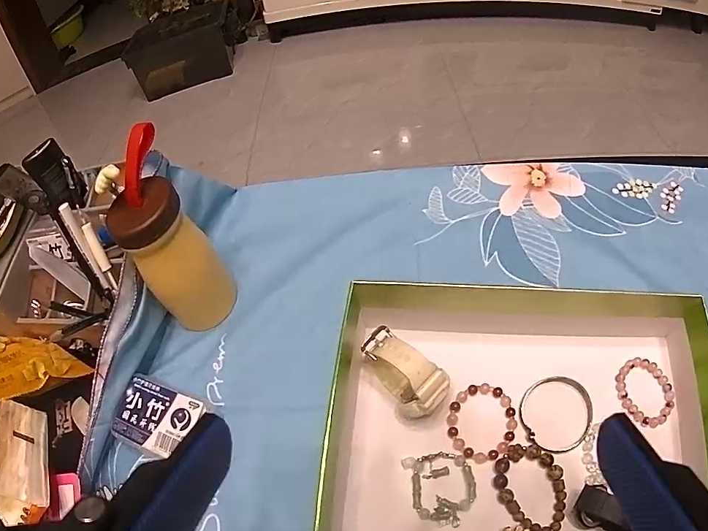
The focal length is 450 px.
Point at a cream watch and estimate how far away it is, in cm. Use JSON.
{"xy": [413, 380], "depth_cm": 29.3}
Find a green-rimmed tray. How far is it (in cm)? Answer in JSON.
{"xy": [507, 337], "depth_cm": 36.9}
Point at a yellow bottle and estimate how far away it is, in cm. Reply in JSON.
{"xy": [178, 264], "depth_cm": 32.2}
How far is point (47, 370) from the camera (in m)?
0.308
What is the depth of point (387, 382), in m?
0.339
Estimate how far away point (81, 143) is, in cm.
132.2
